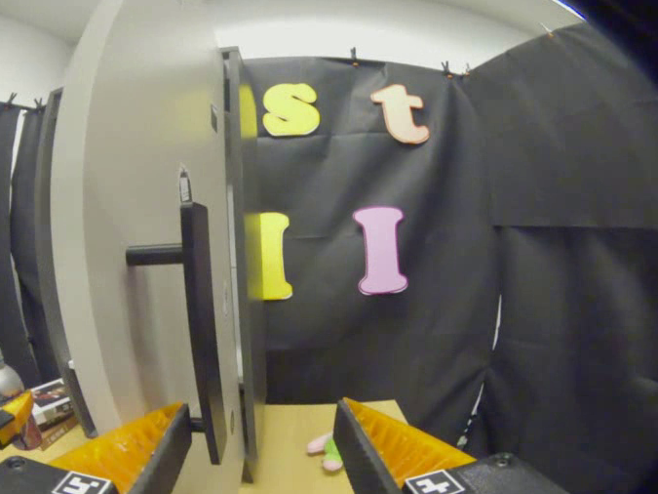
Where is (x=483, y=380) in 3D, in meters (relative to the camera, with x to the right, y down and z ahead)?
(0.588, 0.497, 0.932)

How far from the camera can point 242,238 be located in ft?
1.32

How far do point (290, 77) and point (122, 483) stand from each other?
1.17m

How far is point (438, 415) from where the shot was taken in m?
0.91

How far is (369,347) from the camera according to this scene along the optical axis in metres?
0.91

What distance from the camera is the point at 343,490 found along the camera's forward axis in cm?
42.9

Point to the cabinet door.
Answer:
[136, 250]

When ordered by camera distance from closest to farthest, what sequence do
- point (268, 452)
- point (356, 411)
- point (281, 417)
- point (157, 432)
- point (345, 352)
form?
point (157, 432)
point (356, 411)
point (268, 452)
point (281, 417)
point (345, 352)

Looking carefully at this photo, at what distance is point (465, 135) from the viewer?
97.5cm

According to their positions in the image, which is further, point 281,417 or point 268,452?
point 281,417

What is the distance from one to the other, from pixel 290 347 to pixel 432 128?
94.0 cm

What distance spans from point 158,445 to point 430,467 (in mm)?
98

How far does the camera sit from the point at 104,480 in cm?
4.4

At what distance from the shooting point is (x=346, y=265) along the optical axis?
92.0cm

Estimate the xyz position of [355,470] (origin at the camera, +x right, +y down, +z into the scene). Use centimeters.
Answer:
(1.7, 9.5, 9.3)

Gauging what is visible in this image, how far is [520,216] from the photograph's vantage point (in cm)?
85.7

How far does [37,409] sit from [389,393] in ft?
3.37

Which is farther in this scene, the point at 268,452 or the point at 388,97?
the point at 388,97
